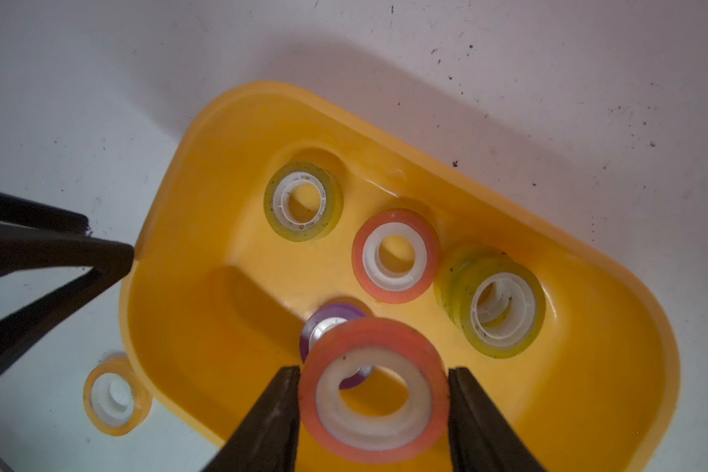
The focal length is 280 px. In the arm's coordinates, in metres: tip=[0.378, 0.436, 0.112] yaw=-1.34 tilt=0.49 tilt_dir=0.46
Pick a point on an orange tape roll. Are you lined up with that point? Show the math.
Orange tape roll: pixel (373, 330)
Going straight down, the gripper lands at: (400, 309)
Error right in the image ≈ -0.002 m
Error up in the image ≈ 0.020 m, after correcting for the viewing angle (in raw pixels, the point is below the landing spot)
Image right, in the arm's axes = (cos(yaw), sin(yaw)) = (cos(-1.34), sin(-1.34)) = (0.229, -0.973)
Image up, in the arm's axes = (-sin(yaw), cos(yaw)) = (0.973, 0.229)
Move = error right · image right + error up · image up = -0.002 · (0.229, -0.973) + 0.020 · (0.973, 0.229) = (0.019, 0.007) m
Target = tip + move = (0.378, 0.436) + (0.019, 0.007) = (0.397, 0.443) m
Length of the move = √(0.019² + 0.007²) = 0.02025 m
Lined up (within 0.02 m)? 0.02025 ≥ 0.02, so no
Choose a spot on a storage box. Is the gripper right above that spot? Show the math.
Storage box: pixel (595, 365)
Going straight down, the gripper lands at: (400, 309)
Error right in the image ≈ 0.104 m
Error up in the image ≈ -0.015 m
Image right, in the arm's axes = (cos(yaw), sin(yaw)) = (cos(-1.34), sin(-1.34)) = (0.229, -0.973)
Image up, in the arm's axes = (-sin(yaw), cos(yaw)) = (0.973, 0.229)
Move = error right · image right + error up · image up = 0.104 · (0.229, -0.973) + (-0.015) · (0.973, 0.229) = (0.009, -0.105) m
Target = tip + move = (0.378, 0.436) + (0.009, -0.105) = (0.387, 0.331) m
Length of the move = √(0.009² + (-0.105)²) = 0.105 m
Lined up (within 0.02 m)? 0.105 ≥ 0.02, so no
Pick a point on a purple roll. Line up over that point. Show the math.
Purple roll: pixel (327, 318)
Going straight down, the gripper lands at: (400, 309)
Error right in the image ≈ -0.049 m
Error up in the image ≈ -0.006 m
Image right, in the arm's axes = (cos(yaw), sin(yaw)) = (cos(-1.34), sin(-1.34)) = (0.229, -0.973)
Image up, in the arm's axes = (-sin(yaw), cos(yaw)) = (0.973, 0.229)
Move = error right · image right + error up · image up = -0.049 · (0.229, -0.973) + (-0.006) · (0.973, 0.229) = (-0.017, 0.046) m
Target = tip + move = (0.378, 0.436) + (-0.017, 0.046) = (0.361, 0.482) m
Length of the move = √((-0.017)² + 0.046²) = 0.049 m
Lined up to begin with (within 0.02 m)? 0.049 ≥ 0.02, so no
